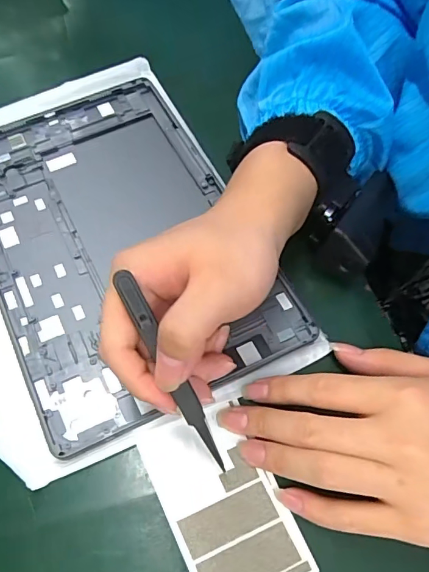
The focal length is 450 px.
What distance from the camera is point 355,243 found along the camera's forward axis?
279 mm

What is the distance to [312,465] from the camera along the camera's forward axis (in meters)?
0.214

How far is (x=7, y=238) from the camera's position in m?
0.303

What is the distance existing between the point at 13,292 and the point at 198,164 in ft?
0.515

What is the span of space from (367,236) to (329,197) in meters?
0.034

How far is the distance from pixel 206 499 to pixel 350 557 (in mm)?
77

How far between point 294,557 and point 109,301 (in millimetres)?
155

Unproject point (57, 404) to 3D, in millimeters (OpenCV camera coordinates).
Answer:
(-91, 70, 244)

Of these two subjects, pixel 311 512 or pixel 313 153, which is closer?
pixel 311 512

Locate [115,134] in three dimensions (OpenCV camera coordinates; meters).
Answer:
(-0.079, -0.111, 0.359)

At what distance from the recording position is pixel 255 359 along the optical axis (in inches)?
10.38

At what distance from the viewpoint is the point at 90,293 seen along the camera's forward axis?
284mm

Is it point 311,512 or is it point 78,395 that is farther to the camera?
point 78,395

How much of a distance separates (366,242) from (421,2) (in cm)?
14.2

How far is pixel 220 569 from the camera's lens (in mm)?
204

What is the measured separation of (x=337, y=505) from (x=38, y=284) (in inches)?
8.55

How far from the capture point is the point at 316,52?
11.36 inches

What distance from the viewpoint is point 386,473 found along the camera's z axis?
20.5 cm

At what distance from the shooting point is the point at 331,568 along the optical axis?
21.2cm

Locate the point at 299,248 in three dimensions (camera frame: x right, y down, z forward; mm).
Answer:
(52, -20, 297)
